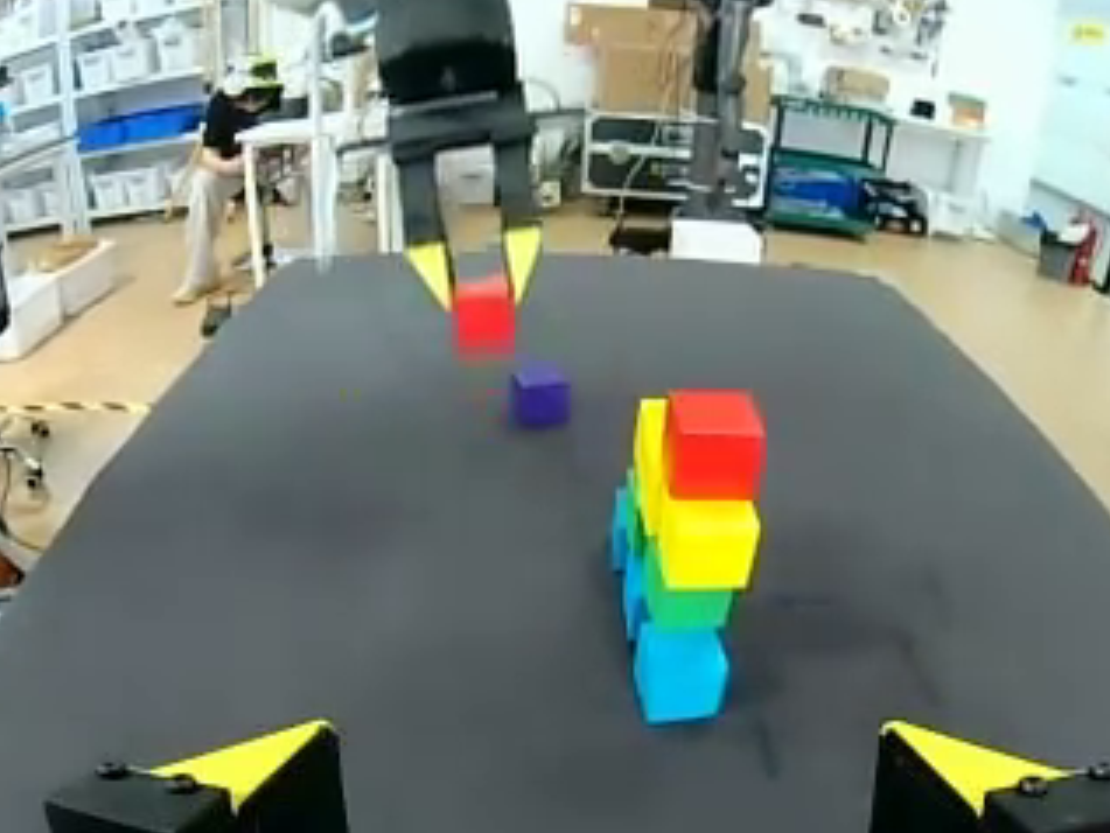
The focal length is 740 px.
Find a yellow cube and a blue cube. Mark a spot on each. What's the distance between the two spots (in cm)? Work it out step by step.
Yellow cube: pixel (709, 537), depth ≈ 26.0 cm
Blue cube: pixel (677, 659), depth ≈ 27.9 cm
Offset across the image ≈ 5.0 cm
Depth offset = 27.9 - 26.0 = 1.9 cm
Total distance = √(offset across the image² + depth offset²) = √(5.0² + 1.9²) = 5.3 cm
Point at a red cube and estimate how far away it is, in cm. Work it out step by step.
Position in the image: (719, 446)
Opposite edges: (714, 393), (714, 498)
Size in the image = 498 - 393 = 105 px
True size ≈ 3.8 cm
Depth = focal length × true size / size in the image = 740 × 3.8 / 105 = 26.8 cm
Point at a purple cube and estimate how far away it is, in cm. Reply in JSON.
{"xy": [537, 386], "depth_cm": 46.1}
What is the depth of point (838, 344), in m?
0.633
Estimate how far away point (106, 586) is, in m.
0.312
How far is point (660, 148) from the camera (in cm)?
354.5
